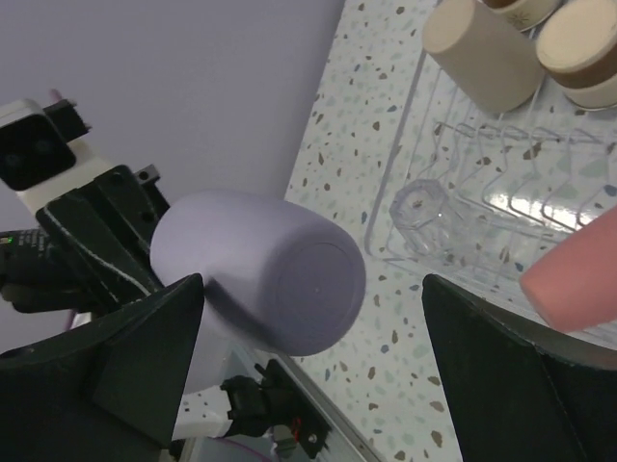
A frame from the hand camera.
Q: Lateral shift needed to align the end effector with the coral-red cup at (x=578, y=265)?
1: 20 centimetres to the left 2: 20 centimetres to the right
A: 2
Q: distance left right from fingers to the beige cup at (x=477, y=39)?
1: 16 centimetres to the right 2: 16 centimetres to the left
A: 1
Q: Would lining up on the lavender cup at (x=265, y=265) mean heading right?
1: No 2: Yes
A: 1
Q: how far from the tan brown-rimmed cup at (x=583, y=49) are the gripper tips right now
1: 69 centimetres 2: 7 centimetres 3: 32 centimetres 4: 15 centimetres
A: 3
